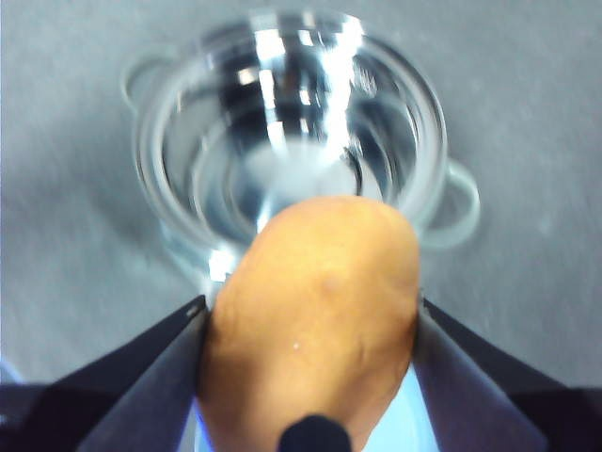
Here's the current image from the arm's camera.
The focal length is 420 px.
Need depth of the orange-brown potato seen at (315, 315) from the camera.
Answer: About 0.097 m.
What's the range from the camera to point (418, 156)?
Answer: About 0.330 m.
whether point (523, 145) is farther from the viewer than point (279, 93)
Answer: Yes.
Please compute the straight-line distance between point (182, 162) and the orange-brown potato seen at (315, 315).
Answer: About 0.297 m.
